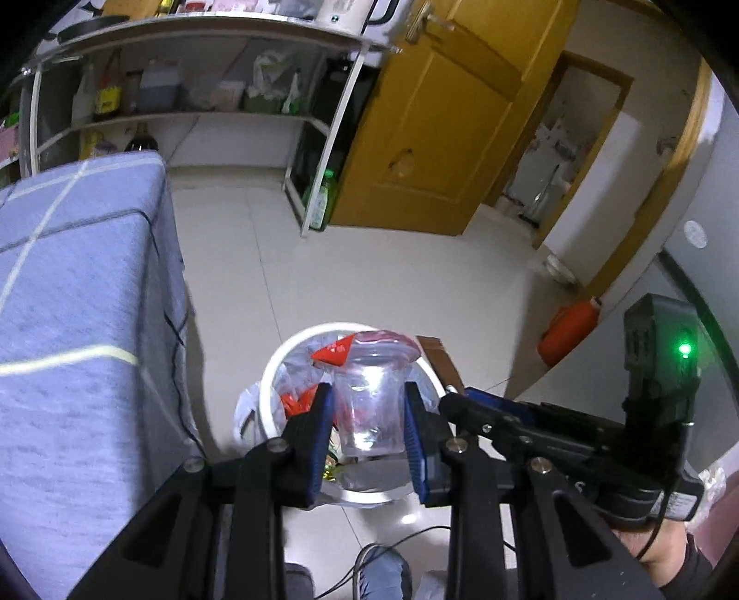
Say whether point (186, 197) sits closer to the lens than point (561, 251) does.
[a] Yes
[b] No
a
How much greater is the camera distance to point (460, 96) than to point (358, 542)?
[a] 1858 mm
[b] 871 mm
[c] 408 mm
c
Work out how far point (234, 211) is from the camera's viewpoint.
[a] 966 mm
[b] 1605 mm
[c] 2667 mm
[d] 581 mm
a
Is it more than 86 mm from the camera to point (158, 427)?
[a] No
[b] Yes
b
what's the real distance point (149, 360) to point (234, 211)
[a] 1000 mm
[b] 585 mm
a
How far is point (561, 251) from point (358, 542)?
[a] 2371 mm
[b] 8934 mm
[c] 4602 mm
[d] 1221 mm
a
